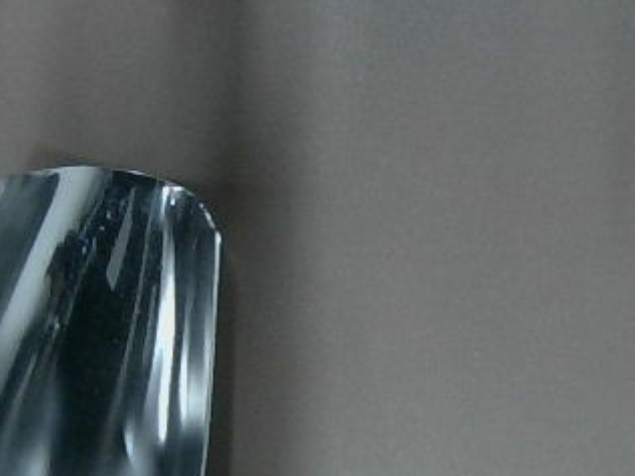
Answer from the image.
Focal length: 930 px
Query: How far back from the lens is the surface at (569, 61)? Answer in a sentence.
Result: I'd estimate 291 millimetres.
Query: What's the distance to the surface at (503, 205) from the camera position? Tell me briefly.
Result: Roughly 293 millimetres.
Query: What distance is the surface at (179, 119) from the camera at? Tell me briefly.
Result: Close to 303 millimetres.
Query: How far from the surface at (569, 61) is the surface at (358, 470)? Answer in a sentence.
Result: The distance is about 147 millimetres.
